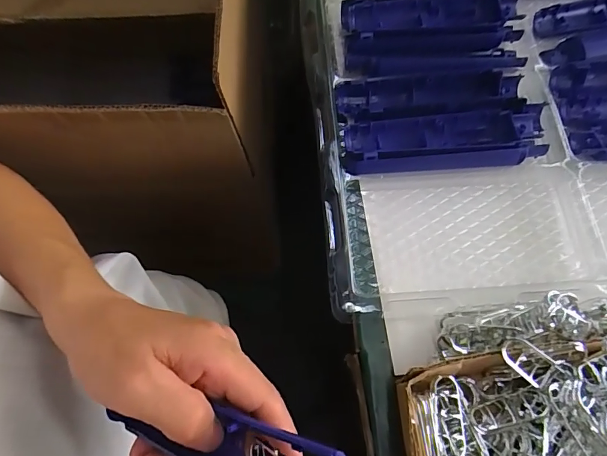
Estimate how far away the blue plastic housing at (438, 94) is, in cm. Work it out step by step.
Opposite edges: (335, 99), (518, 83)
Real span ≈ 17.0 cm
Apparent span = √((518 − 335)² + (99 − 83)²) = 184 px
Focal length ≈ 410 px
Distance from the camera = focal length × real span / apparent span = 410 × 17.0 / 184 = 37.9 cm
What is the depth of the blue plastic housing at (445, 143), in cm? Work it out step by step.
Opposite edges: (342, 156), (542, 134)
Real span ≈ 17.9 cm
Apparent span = √((542 − 342)² + (156 − 134)²) = 201 px
Distance from the camera = focal length × real span / apparent span = 410 × 17.9 / 201 = 36.5 cm
